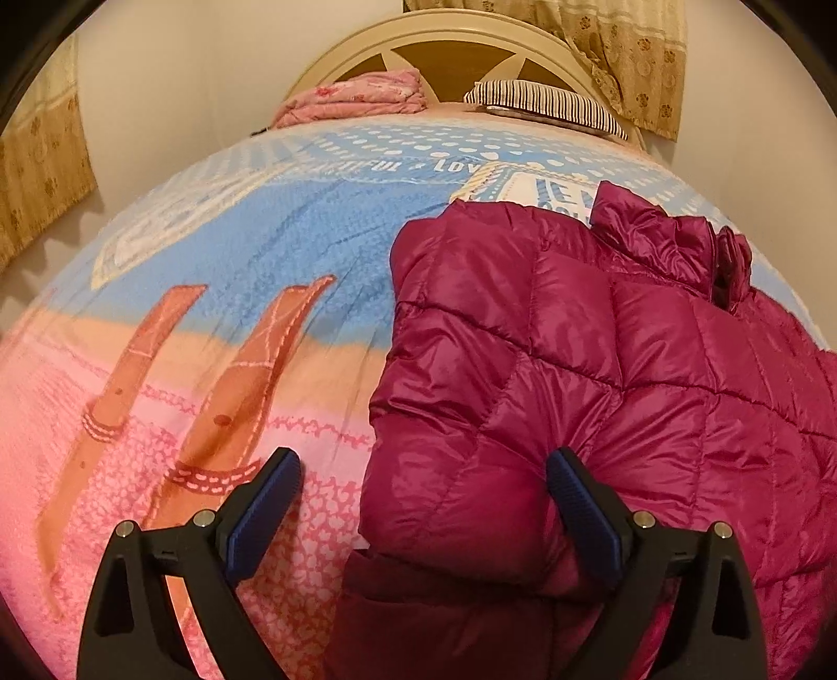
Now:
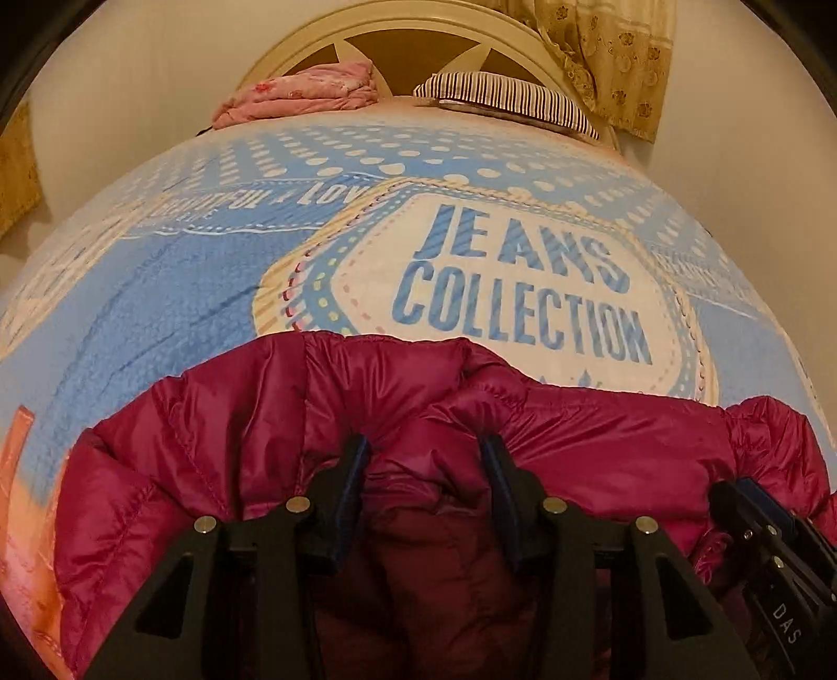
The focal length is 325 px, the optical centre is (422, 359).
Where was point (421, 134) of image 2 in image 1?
[490, 133]
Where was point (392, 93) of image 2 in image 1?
[438, 100]
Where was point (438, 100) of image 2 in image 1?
[486, 106]
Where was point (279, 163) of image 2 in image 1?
[388, 147]
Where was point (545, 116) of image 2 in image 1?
[580, 120]
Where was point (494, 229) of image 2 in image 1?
[574, 194]
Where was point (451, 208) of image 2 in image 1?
[543, 181]
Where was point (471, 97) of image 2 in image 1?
[515, 103]
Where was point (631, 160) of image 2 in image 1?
[656, 158]
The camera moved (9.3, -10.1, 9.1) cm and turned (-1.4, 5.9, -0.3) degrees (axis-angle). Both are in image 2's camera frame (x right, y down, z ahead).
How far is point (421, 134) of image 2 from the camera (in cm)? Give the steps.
Same point in image 1: (490, 133)
Lens distortion: too large to triangulate
Depth ≈ 48.6 cm
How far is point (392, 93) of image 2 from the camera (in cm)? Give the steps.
Same point in image 1: (438, 100)
Lens distortion: too large to triangulate
Depth ≈ 103.3 cm
